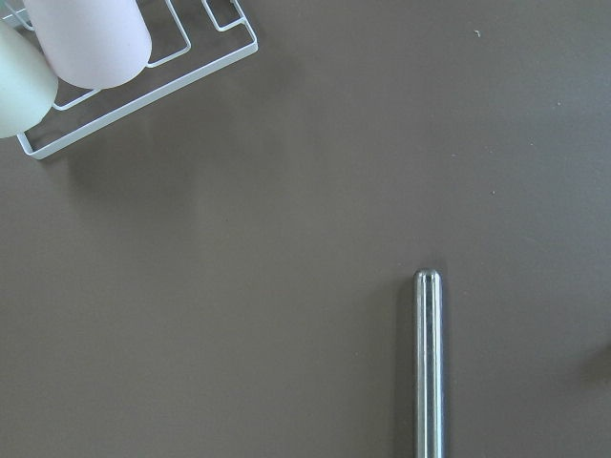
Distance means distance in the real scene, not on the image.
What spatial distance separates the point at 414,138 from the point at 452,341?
0.183m

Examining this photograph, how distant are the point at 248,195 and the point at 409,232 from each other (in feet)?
0.482

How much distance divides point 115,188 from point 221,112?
11.7cm

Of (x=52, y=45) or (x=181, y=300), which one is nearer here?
(x=52, y=45)

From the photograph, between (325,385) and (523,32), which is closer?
(325,385)

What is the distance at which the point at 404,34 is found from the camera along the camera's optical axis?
42.0 cm

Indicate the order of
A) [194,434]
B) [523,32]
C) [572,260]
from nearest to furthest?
[194,434]
[572,260]
[523,32]

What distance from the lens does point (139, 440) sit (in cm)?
36.9

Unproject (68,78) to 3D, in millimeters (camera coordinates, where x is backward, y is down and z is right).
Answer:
(-312, -108, -167)

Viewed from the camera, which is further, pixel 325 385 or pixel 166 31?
pixel 166 31

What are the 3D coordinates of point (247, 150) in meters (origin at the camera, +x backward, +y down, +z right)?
(-0.403, -0.074, -0.053)

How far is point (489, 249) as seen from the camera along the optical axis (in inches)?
15.57

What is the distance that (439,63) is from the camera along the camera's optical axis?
0.417 metres

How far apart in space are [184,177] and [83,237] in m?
0.102

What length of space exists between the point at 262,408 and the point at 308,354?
60mm

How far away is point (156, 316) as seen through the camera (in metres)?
0.383

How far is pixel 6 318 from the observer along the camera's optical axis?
38.0 cm

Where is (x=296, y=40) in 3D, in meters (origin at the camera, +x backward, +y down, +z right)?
(-0.417, -0.180, -0.009)

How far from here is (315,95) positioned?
0.411 m

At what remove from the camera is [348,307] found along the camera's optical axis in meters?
0.386

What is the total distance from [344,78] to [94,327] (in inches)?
12.35

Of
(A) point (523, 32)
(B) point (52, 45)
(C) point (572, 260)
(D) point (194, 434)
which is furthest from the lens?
(A) point (523, 32)

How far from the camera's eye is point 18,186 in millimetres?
395
